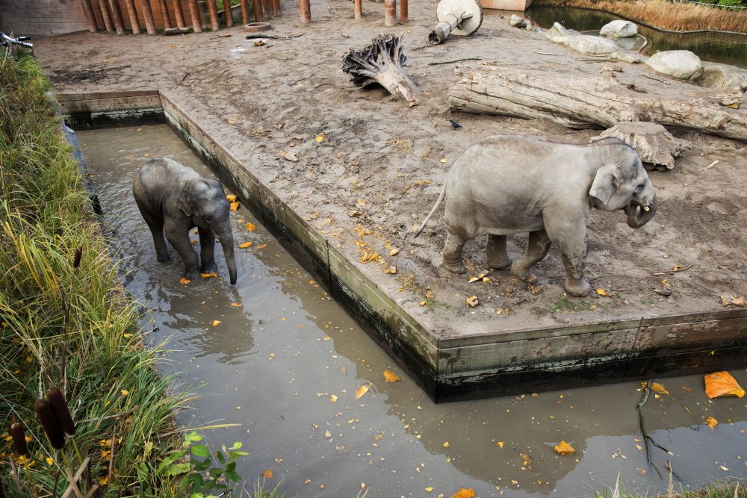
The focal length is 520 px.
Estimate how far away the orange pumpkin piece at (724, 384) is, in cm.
448.0
